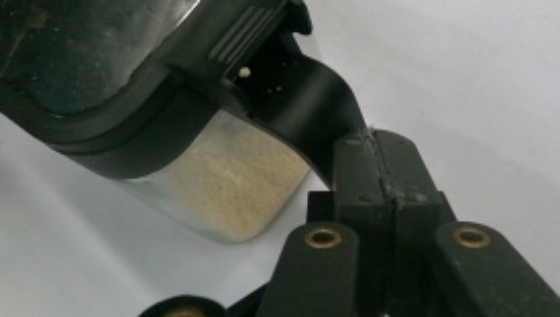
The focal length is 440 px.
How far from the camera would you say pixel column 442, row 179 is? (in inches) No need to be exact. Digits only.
6
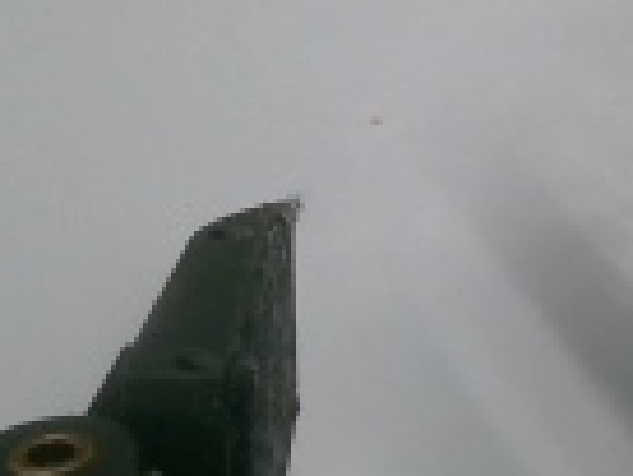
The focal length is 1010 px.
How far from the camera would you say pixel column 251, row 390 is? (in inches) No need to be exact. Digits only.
3
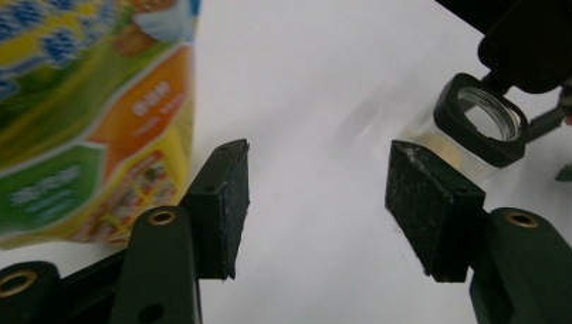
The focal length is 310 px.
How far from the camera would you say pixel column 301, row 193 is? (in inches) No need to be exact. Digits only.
10
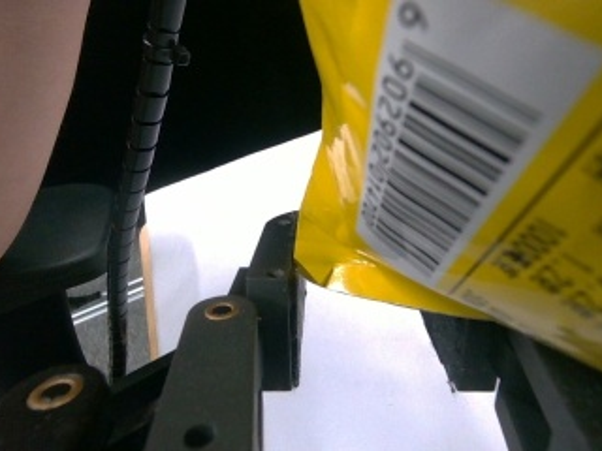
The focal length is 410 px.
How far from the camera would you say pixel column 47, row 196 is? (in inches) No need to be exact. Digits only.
11
